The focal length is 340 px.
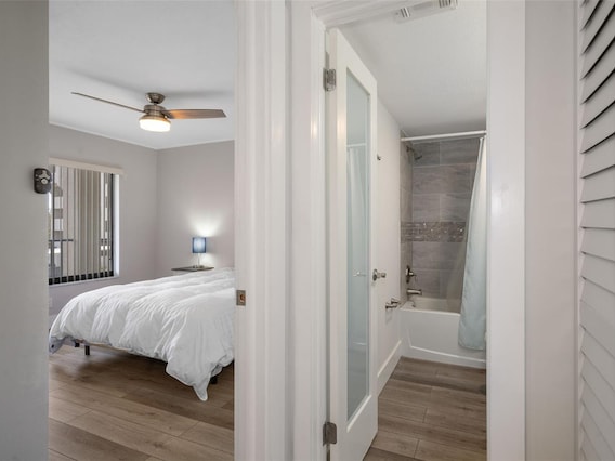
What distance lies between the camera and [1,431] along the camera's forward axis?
1.32m

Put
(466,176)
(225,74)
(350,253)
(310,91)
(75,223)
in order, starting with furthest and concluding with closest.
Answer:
(75,223) > (466,176) > (225,74) > (350,253) > (310,91)

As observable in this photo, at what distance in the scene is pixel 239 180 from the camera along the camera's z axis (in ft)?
4.09

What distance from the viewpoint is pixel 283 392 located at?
1328mm

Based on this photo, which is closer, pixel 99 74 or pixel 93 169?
pixel 99 74

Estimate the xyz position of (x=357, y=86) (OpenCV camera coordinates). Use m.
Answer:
(0.27, -0.78, 1.83)

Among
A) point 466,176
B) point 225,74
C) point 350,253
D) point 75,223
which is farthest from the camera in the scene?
point 75,223

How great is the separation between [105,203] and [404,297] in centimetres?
445

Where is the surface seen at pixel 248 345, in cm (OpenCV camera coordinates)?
(-21, 41, 123)

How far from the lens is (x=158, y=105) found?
3.40 m

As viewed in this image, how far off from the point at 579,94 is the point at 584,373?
30.0 inches

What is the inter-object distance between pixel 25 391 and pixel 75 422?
1.14 meters

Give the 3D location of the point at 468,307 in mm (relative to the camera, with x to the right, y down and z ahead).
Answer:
(1506, 723, 3142)

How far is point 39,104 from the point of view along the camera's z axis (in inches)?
57.5

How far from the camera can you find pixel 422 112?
127 inches

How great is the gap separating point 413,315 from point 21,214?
10.2ft

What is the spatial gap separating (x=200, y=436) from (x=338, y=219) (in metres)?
1.65

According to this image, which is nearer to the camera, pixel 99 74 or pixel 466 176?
pixel 99 74

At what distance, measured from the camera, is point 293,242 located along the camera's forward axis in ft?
4.50

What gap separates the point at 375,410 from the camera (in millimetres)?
2043

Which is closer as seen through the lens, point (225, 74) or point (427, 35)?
point (427, 35)

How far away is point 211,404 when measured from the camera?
2501mm

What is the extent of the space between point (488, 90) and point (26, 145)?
5.71ft
